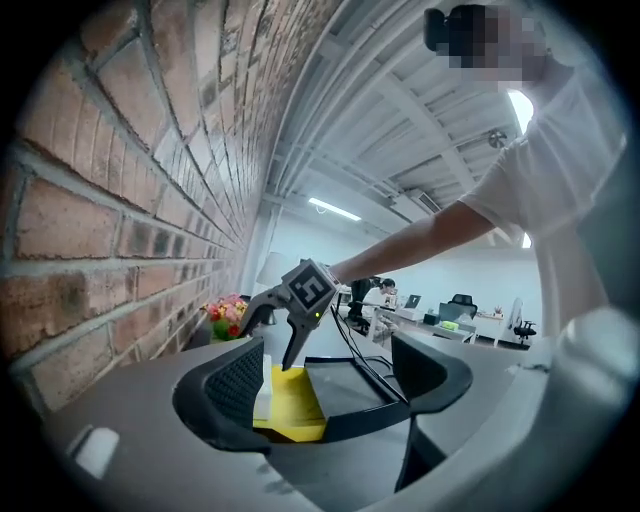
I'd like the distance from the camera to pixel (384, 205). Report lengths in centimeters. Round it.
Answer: That's 290 centimeters.
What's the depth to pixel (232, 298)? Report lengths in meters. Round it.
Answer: 0.39 meters or so.
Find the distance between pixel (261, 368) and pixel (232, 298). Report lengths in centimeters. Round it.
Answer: Just about 38 centimeters.
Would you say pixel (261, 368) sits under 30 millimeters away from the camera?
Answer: No
